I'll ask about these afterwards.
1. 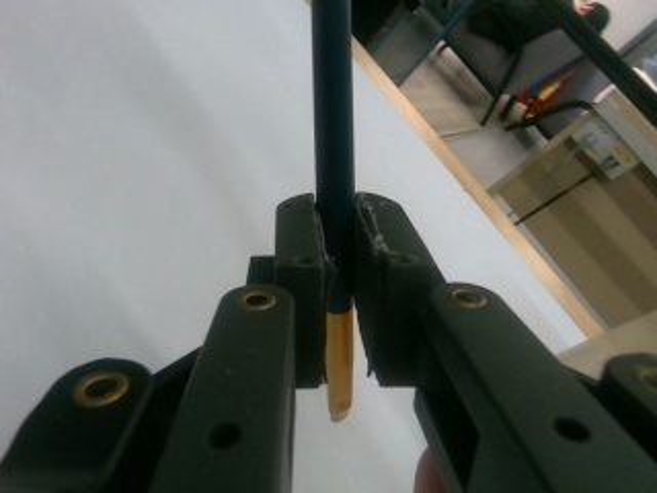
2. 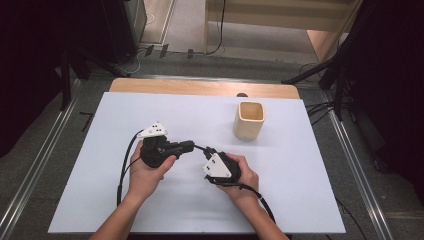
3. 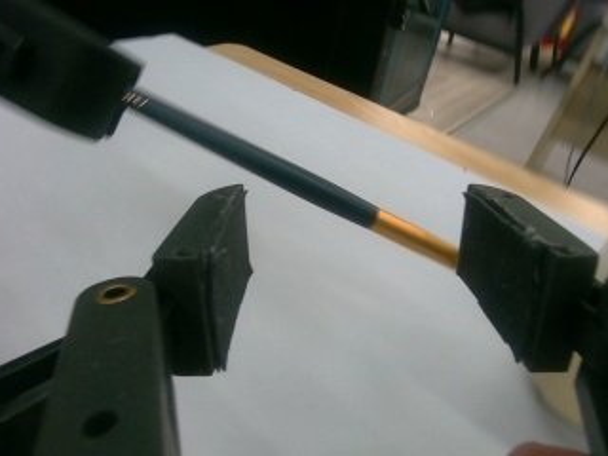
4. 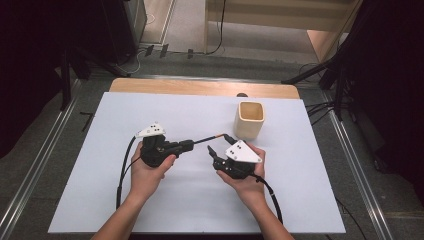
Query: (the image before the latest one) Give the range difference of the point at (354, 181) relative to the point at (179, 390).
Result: By about 14.5 centimetres.
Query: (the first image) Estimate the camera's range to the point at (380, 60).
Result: About 163.5 centimetres from the camera.
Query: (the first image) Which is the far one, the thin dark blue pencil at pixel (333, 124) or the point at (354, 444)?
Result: Farther: the point at (354, 444)
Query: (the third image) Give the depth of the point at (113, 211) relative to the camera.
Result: Estimated at 26.7 centimetres.
